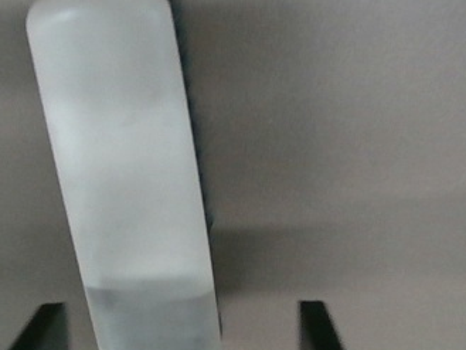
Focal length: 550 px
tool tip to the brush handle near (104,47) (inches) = 3.3
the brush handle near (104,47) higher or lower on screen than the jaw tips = higher
